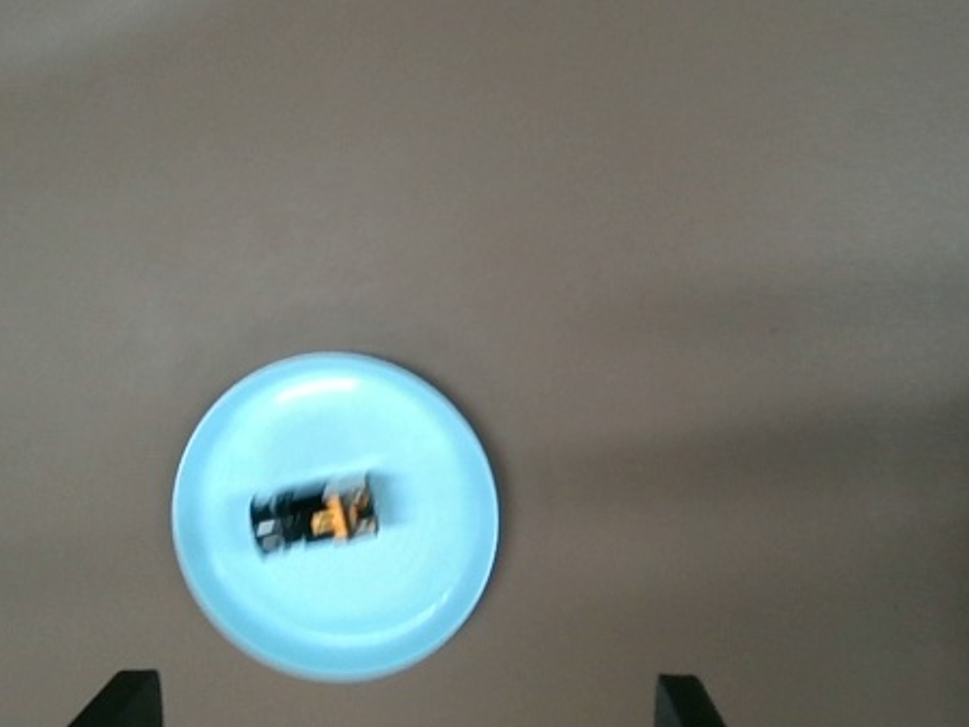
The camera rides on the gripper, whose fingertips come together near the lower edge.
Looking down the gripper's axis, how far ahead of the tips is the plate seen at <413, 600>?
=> Depth-wise, along the approach, the plate seen at <413, 600> lies in front of the fingers by 12.3 inches.
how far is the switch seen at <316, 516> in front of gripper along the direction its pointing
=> The fingertips would draw even with the switch seen at <316, 516> after a forward move of 11.2 inches.
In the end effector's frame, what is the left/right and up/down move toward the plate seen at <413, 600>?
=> In gripper coordinates, pointing the fingers straight at the plate seen at <413, 600> calls for a shift of 0.7 inches to the left and 3.1 inches down.
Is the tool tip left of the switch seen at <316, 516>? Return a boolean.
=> false
